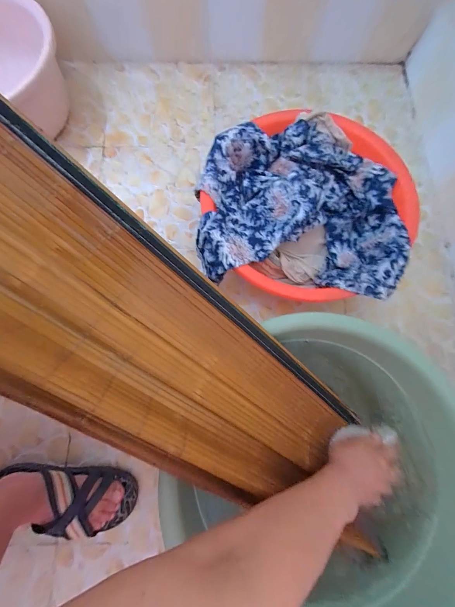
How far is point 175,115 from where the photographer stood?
2.048 ft

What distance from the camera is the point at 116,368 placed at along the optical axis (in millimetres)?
262

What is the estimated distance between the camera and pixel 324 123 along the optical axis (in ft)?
1.505

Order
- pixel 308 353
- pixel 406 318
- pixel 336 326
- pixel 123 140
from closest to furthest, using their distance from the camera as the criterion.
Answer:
pixel 336 326 < pixel 308 353 < pixel 406 318 < pixel 123 140

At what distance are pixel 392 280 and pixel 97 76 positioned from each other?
0.887m

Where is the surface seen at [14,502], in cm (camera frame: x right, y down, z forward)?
(-33.9, 31.6, 37.2)

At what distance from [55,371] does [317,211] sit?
0.456 meters

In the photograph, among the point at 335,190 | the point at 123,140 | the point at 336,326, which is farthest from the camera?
the point at 123,140

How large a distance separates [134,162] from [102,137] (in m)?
0.115

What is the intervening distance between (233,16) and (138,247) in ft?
3.308

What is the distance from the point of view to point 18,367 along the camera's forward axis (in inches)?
7.91

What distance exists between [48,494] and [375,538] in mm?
530

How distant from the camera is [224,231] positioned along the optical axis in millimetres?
429

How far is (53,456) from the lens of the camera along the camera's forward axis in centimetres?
46.5

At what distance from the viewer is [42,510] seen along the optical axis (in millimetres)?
374

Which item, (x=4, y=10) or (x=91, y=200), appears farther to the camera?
(x=4, y=10)

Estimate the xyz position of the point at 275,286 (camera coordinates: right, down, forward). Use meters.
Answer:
(0.083, -0.029, 0.405)

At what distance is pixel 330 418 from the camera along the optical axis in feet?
1.266

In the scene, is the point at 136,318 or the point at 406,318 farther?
the point at 406,318

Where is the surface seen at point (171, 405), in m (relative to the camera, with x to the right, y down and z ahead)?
(-0.067, 0.122, 0.282)

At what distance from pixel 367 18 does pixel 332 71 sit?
222mm

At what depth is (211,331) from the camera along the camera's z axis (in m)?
0.302

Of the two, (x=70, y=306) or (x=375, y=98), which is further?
(x=375, y=98)
